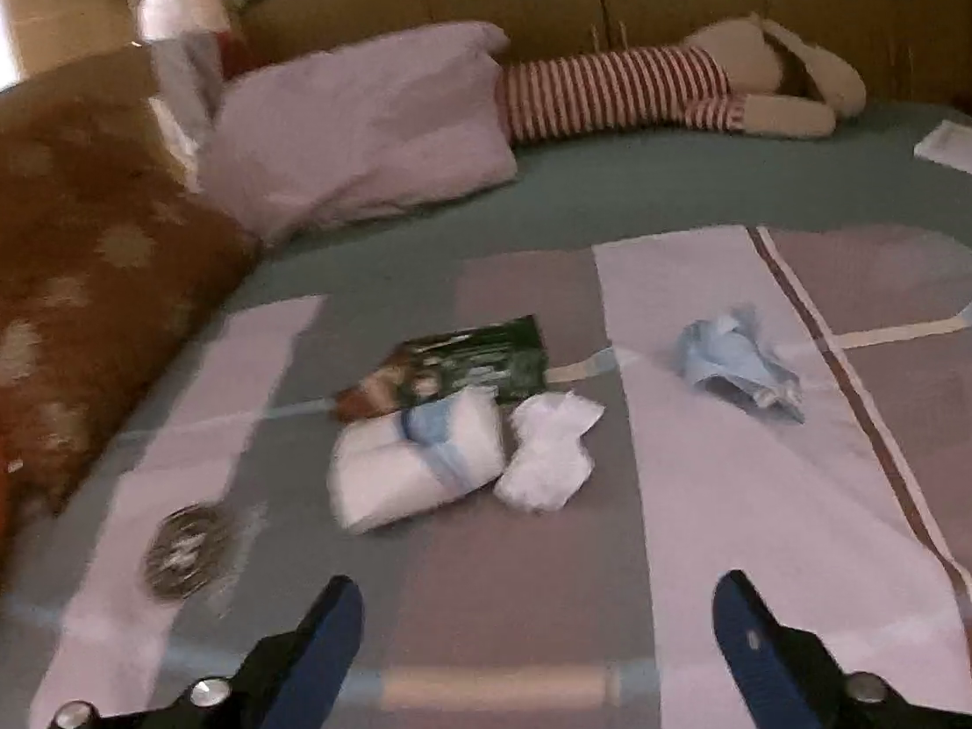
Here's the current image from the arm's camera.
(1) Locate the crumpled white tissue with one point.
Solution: (550, 458)
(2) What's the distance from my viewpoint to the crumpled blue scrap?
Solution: 11.0 inches
